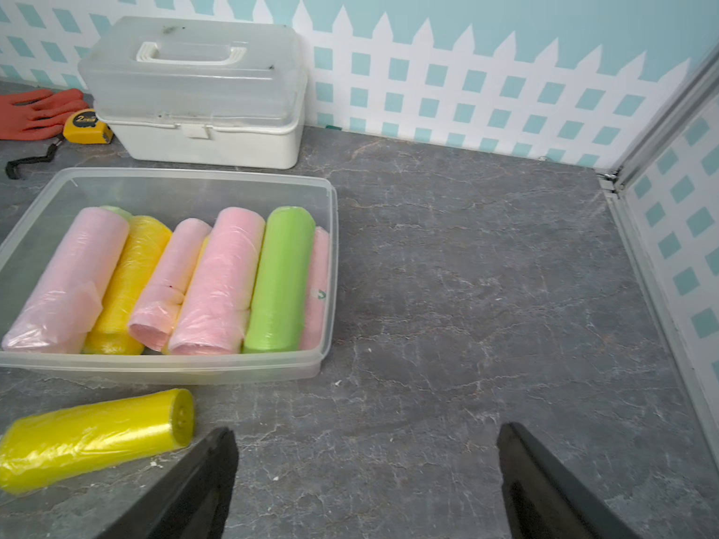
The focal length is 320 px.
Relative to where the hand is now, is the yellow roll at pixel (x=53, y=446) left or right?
Left.
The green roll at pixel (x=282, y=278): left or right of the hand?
Left.
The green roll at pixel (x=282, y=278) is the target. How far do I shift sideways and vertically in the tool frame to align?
Left by 0.079 m, down by 0.048 m.
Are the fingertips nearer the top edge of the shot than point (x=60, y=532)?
Yes.
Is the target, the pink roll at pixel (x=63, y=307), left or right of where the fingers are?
Left.
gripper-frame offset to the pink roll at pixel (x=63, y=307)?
Left by 0.255 m, down by 0.055 m, forward by 0.160 m.
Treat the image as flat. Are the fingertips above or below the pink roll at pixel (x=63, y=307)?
Below.
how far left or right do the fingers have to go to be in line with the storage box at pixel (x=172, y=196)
Left by 0.228 m.
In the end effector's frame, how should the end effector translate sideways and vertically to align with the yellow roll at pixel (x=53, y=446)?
Left by 0.247 m, down by 0.138 m.
